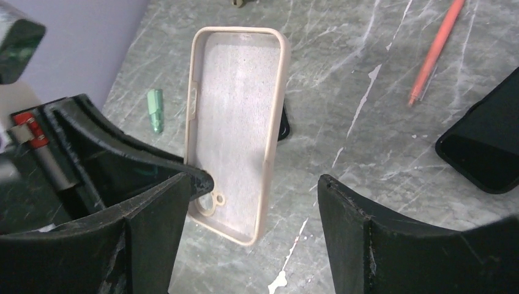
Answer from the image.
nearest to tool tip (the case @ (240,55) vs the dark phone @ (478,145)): the case
